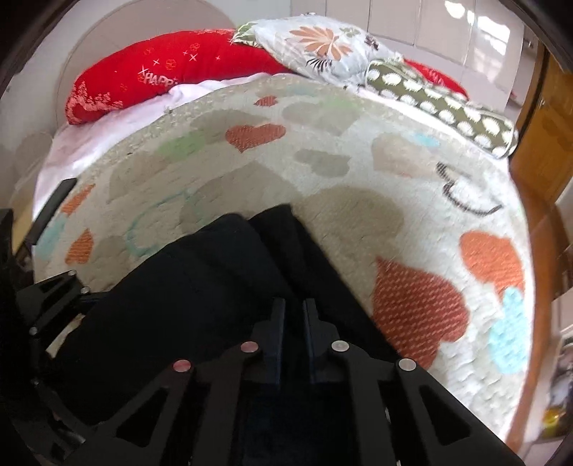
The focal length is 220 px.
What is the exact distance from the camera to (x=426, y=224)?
0.621 ft

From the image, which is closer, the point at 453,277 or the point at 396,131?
the point at 453,277

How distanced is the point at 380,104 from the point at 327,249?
0.430 metres

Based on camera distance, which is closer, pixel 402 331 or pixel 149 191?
pixel 402 331

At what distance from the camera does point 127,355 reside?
0.325ft

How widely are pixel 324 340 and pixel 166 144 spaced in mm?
372

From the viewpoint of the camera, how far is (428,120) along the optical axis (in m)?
0.365

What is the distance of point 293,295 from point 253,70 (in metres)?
0.727

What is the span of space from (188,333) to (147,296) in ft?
0.126

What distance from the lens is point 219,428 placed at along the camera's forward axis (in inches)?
1.47

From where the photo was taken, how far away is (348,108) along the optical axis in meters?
0.349

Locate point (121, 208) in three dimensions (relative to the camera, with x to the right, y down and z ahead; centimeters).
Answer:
(-21.2, -4.8, 21.3)

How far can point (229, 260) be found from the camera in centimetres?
13.5

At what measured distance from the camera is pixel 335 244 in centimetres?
18.2

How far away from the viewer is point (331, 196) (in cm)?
21.4

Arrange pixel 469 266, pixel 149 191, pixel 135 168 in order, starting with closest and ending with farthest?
pixel 469 266 < pixel 149 191 < pixel 135 168

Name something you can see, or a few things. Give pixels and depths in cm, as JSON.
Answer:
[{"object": "black fabric", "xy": [201, 286], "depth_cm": 12.4}]

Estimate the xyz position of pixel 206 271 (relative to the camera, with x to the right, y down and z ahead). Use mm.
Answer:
(-53, 15, 130)
